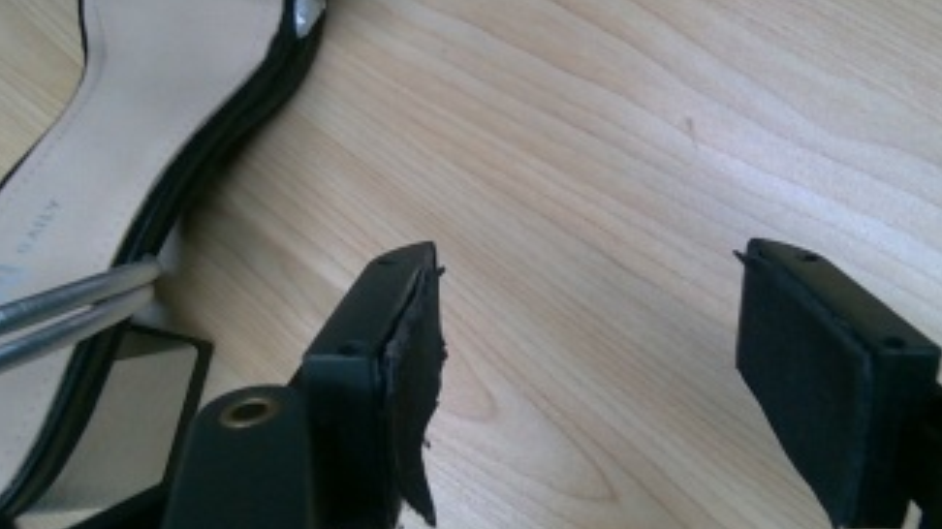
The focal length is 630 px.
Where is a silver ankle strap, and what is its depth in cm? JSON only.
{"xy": [15, 332], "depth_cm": 12.4}
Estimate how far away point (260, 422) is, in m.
0.065
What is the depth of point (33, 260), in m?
0.155
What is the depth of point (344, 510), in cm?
7.3
